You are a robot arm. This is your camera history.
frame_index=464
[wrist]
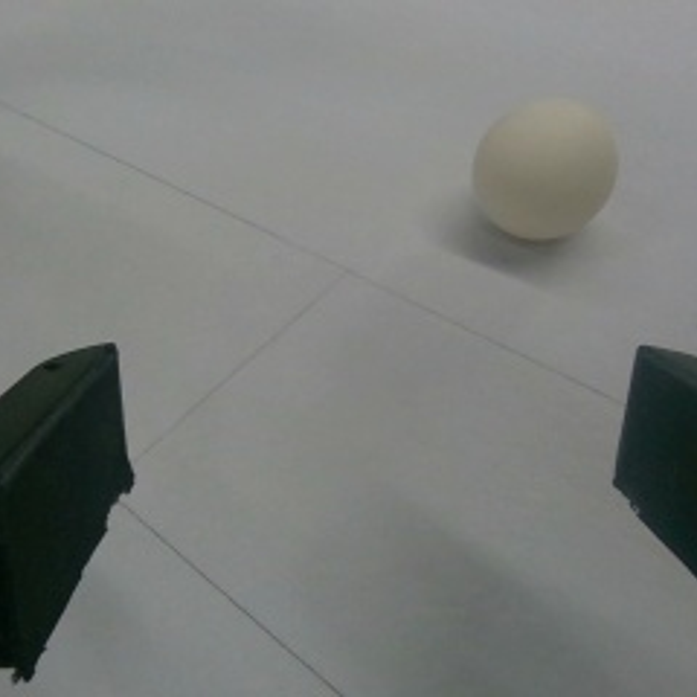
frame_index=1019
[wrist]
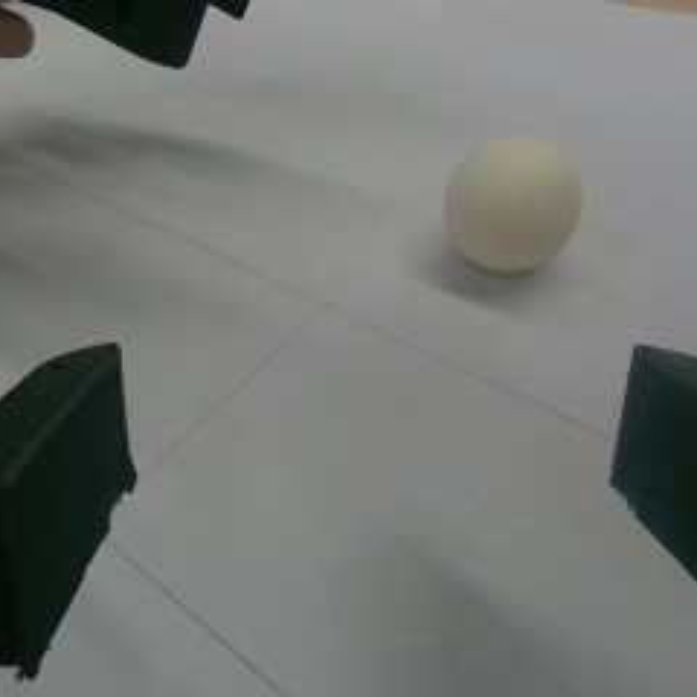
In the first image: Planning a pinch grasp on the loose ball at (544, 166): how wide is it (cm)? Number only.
3.8
